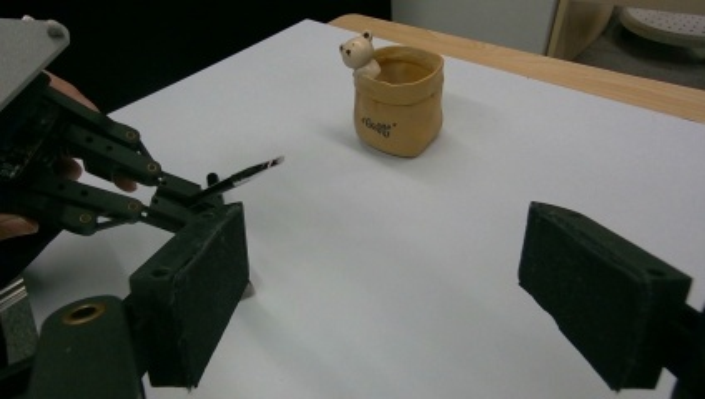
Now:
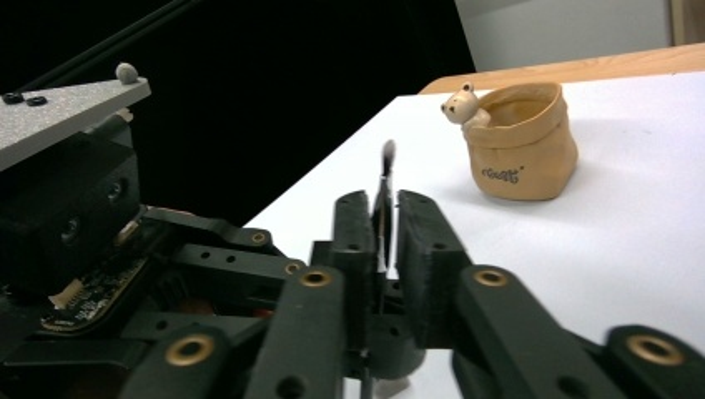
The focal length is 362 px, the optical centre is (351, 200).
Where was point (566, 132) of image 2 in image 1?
[437, 102]
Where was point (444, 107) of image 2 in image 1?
[342, 47]
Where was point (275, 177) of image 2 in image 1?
[153, 67]
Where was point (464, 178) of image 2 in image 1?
[347, 121]
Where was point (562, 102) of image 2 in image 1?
[441, 75]
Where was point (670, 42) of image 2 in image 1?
[546, 48]
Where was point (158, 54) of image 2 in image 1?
out of view
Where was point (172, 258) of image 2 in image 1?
moved
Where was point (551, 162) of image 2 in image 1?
[418, 125]
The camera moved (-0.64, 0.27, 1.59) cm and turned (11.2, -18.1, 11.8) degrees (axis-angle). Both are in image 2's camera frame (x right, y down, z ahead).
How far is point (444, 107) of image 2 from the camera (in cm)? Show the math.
Match in image 1: (342, 47)
Lens distortion: small
Without the rotation = (342, 47) rotated by (-11.2, 18.1, -11.8) degrees = (432, 115)
Shift in x = 432 - 444 = -12 px
Pixels from centre = 432 - 351 = 81 px
Depth = (focal length * move right - pixels from centre * move ahead) / shift = (362 * (-0.64) - 81 * 1.59) / (-12) = (-231.68 - 128.79) / (-12) = -360.47 / (-12) = 30.0 cm
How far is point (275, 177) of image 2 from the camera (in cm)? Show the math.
Match in image 1: (153, 67)
Lens distortion: small
Without the rotation = (153, 67) rotated by (-11.2, 18.1, -11.8) degrees = (275, 179)
Shift in y = 179 - 177 = 2 px, too small to triangulate
Estimated depth ≈ 109.6 cm
